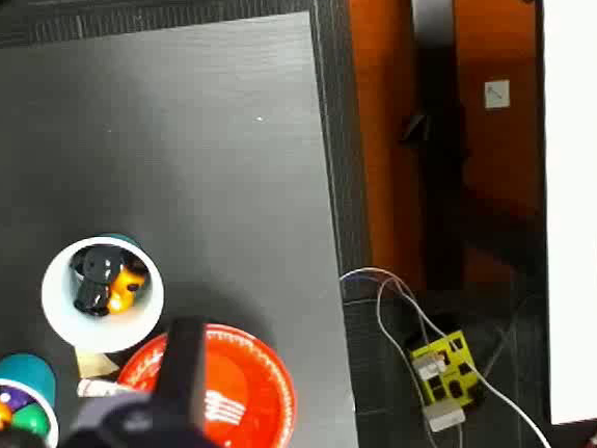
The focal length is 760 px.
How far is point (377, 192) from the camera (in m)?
1.628
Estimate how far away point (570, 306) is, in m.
0.983
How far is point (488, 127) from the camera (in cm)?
161.2
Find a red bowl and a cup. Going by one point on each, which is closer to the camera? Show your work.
Red bowl: at (248, 383), depth: about 78.5 cm
Cup: at (110, 333), depth: about 66.2 cm
Depths: 66.2 < 78.5
Closer: cup
